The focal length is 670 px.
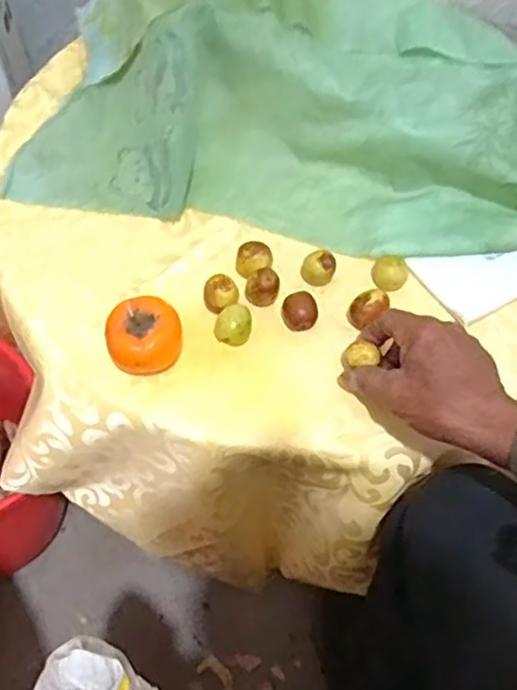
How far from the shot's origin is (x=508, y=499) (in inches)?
18.76

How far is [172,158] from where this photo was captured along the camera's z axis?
24.16 inches

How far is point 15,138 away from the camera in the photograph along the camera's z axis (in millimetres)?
669

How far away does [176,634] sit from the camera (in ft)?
2.776

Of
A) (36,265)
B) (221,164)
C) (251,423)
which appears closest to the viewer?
(251,423)

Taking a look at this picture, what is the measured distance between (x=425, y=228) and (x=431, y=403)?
0.220 metres

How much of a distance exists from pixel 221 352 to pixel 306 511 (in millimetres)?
172

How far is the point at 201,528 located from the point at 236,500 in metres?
0.049

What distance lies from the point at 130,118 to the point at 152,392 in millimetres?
279

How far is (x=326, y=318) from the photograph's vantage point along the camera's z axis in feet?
1.890

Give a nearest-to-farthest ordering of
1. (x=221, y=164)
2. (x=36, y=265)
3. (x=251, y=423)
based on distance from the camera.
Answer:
(x=251, y=423)
(x=36, y=265)
(x=221, y=164)

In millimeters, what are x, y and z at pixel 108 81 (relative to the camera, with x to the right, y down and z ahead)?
(-143, -249, 653)

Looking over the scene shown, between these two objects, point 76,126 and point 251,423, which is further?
point 76,126

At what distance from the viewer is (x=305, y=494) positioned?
0.591 meters

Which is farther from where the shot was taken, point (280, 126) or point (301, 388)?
point (280, 126)

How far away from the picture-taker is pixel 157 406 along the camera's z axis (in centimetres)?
52.9

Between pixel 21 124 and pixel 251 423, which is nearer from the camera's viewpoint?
pixel 251 423

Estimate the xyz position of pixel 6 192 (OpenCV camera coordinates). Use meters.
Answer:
(-0.240, -0.144, 0.637)

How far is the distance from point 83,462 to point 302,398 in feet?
0.680

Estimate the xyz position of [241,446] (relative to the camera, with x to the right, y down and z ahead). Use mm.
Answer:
(-13, 78, 515)

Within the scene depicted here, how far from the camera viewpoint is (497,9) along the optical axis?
813mm

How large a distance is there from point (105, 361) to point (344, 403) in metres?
0.198

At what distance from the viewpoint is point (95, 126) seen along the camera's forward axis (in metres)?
0.654
